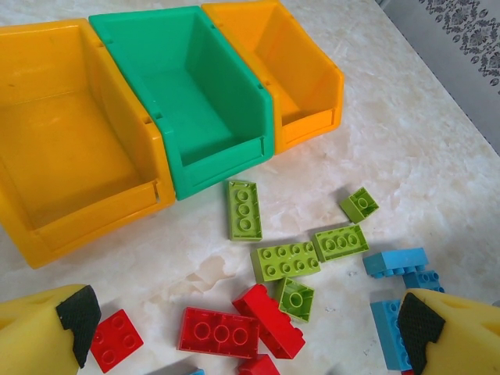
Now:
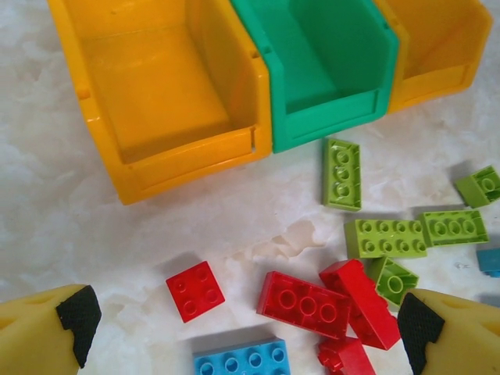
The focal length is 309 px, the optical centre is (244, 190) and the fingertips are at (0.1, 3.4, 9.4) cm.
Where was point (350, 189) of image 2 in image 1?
[251, 222]
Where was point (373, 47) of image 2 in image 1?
[253, 102]
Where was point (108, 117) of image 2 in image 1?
[12, 185]
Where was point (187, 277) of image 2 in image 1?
[104, 327]
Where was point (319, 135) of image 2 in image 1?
[217, 180]
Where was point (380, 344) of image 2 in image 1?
[287, 355]
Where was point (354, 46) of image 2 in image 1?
[240, 101]
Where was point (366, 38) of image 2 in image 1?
[247, 95]
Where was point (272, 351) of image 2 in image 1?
out of view
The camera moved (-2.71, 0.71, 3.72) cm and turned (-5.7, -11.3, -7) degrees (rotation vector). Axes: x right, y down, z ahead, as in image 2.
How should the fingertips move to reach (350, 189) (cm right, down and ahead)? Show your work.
In image 1: (251, 222)
Lens distortion: small
Corrected for the turn = (251, 222) rotated by (5.7, 11.3, 7) degrees = (311, 196)
Parallax in x = 311 - 350 = -39 px
Pixels from centre = 311 - 244 = 67 px
Depth = (focal length * move right - pixels from centre * move ahead) / parallax = (309 * (-2.71) - 67 * 3.72) / (-39) = (-837.39 - 249.24) / (-39) = -1086.63 / (-39) = 27.9 cm
Right of the camera = (x - centre x) * depth / focal length = (350 - 244) * 27.9 / 309 = 9.6 cm
Down from the camera = (y - centre y) * depth / focal length = (189 - 190) * 27.9 / 309 = -0.1 cm
Offset = (right, down, depth) - fingertips = (9.6, -0.1, 27.9) - (0.1, 3.4, 9.4) = (9.5, -3.5, 18.5) cm
Would the fingertips close on that exact spot? no
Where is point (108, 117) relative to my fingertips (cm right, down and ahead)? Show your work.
In image 1: (12, 185)
Lens distortion: small
Corrected for the turn = (12, 185) rotated by (5.7, 11.3, 7) degrees = (98, 134)
Parallax in y = 134 - 117 = 17 px
Pixels from centre = 134 - 190 = -56 px
Depth = (focal length * move down - pixels from centre * move ahead) / parallax = (309 * 0.71 - (-56) * 3.72) / 17 = (219.39 - (-208.32)) / 17 = 427.71 / 17 = 25.2 cm
Right of the camera ≈ -11.2 cm
Down from the camera ≈ -6.0 cm
Offset = (right, down, depth) - fingertips = (-11.2, -6.0, 25.2) - (0.1, 3.4, 9.4) = (-11.3, -9.4, 15.8) cm
Would the fingertips close on that exact spot? no
